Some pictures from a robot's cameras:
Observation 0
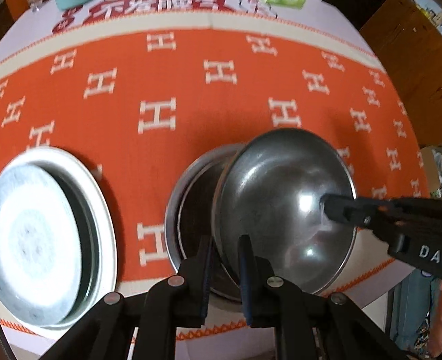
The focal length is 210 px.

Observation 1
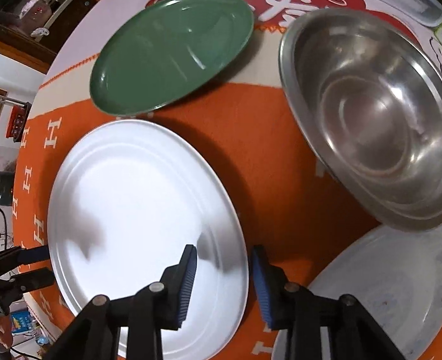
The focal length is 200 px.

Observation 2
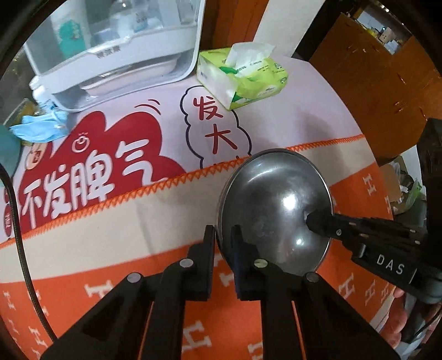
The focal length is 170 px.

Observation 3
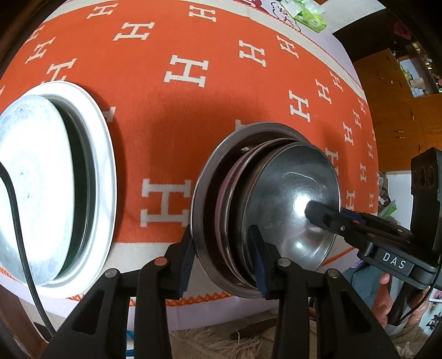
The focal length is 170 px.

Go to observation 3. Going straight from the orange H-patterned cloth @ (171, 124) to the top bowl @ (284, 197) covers 12 cm.
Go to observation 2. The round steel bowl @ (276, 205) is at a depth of 15 cm.
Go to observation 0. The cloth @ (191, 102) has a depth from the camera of 25 cm.
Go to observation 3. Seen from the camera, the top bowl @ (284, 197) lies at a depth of 14 cm.
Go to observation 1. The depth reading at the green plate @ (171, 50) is 16 cm.
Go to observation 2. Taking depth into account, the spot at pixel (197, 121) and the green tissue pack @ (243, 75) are 10 cm apart.
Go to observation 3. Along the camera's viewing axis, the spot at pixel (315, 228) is 14 cm out.
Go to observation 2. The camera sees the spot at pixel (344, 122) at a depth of 31 cm.
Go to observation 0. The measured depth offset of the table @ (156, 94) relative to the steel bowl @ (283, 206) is 11 cm.
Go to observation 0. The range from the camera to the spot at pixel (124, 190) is 21 cm.
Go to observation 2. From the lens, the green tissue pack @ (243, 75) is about 20 cm away.
